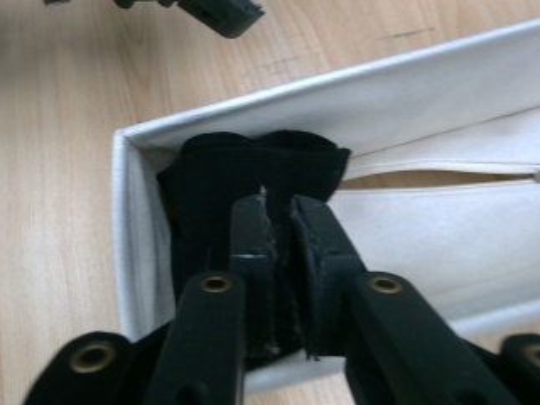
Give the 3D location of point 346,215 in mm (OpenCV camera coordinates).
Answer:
(43, 7, 210)

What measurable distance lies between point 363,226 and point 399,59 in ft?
0.310

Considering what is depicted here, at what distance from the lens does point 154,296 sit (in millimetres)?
129

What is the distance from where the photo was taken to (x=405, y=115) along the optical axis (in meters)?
0.190

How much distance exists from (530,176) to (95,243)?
26.0 centimetres

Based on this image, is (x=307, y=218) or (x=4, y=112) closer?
(x=307, y=218)

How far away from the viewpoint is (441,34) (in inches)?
10.66

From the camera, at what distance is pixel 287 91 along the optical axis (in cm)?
14.0

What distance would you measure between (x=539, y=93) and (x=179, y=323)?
0.784 feet

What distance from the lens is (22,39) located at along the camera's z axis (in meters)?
0.271

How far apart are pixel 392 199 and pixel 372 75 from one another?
86 millimetres

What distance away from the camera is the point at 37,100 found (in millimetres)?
255

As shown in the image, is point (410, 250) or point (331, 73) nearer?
point (331, 73)

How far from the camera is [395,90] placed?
0.533 feet

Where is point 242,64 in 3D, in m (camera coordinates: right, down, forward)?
(-0.020, -0.099, 0.264)

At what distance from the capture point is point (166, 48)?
0.879 ft

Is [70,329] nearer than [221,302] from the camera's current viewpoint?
No
